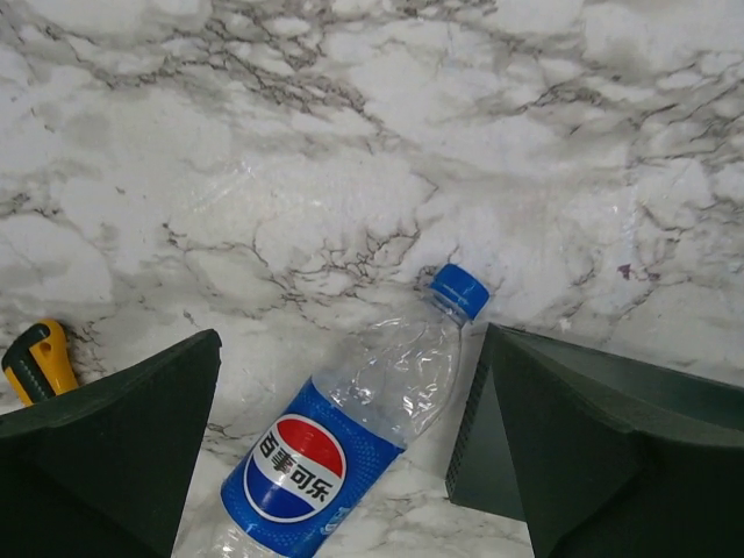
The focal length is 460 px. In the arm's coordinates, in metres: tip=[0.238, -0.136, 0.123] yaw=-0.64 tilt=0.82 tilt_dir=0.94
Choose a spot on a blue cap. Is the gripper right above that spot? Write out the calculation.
Blue cap: at (453, 281)
Where the gripper would land: (365, 306)
Offset right in the image ≈ 0.047 m
Offset up in the image ≈ 0.016 m
Image right, in the arm's axes = (cos(yaw), sin(yaw)) = (cos(-0.64), sin(-0.64)) = (0.802, -0.597)
Image up, in the arm's axes = (-sin(yaw), cos(yaw)) = (0.597, 0.802)
Move = offset right × image right + offset up × image up = 0.047 × (0.802, -0.597) + 0.016 × (0.597, 0.802) = (0.047, -0.015) m
Goal = tip + move = (0.238, -0.136) + (0.047, -0.015) = (0.285, -0.151) m
Distance to move = √(0.047² + (-0.015)²) = 0.049 m
Lined up (within 0.02 m)? 0.049 ≥ 0.02, so no
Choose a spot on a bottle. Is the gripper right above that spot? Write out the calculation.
Bottle: at (357, 413)
Where the gripper would land: (365, 306)
Offset right in the image ≈ -0.003 m
Offset up in the image ≈ -0.050 m
Image right, in the arm's axes = (cos(yaw), sin(yaw)) = (cos(-0.64), sin(-0.64)) = (0.802, -0.597)
Image up, in the arm's axes = (-sin(yaw), cos(yaw)) = (0.597, 0.802)
Move = offset right × image right + offset up × image up = -0.003 × (0.802, -0.597) + (-0.050) × (0.597, 0.802) = (-0.032, -0.038) m
Goal = tip + move = (0.238, -0.136) + (-0.032, -0.038) = (0.206, -0.174) m
Distance to move = √((-0.032)² + (-0.038)²) = 0.050 m
Lined up (within 0.02 m)? 0.050 ≥ 0.02, so no
